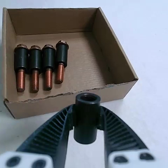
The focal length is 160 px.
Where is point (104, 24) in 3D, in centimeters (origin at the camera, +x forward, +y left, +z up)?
(25.1, -3.3, 9.4)

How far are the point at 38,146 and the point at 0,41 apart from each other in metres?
0.23

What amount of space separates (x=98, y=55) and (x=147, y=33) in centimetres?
13.4

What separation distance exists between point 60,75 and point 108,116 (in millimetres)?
125

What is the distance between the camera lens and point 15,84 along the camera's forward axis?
20.7 cm

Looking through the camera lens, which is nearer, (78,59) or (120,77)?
(120,77)

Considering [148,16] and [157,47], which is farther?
[148,16]

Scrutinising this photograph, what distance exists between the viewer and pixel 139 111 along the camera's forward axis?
0.22 meters

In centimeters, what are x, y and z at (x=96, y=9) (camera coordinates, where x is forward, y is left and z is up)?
(26.2, -2.1, 12.4)

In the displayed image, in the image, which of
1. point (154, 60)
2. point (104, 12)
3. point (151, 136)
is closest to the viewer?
point (151, 136)

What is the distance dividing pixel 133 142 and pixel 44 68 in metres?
0.17

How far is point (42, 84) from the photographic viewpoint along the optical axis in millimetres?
225

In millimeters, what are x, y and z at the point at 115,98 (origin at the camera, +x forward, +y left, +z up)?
(221, -45, -20)

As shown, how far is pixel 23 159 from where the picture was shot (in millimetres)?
75

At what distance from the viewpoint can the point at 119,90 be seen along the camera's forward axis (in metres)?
0.20

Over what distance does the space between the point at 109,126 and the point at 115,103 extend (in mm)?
124

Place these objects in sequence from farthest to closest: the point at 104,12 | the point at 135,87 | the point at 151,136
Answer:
the point at 104,12, the point at 135,87, the point at 151,136

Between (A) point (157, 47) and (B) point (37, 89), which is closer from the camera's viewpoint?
(B) point (37, 89)

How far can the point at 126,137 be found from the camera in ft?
0.30

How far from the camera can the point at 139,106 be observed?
22.6 cm

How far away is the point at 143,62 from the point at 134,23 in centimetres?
11.2

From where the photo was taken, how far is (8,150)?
177 millimetres

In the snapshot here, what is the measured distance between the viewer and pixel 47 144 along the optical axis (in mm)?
88
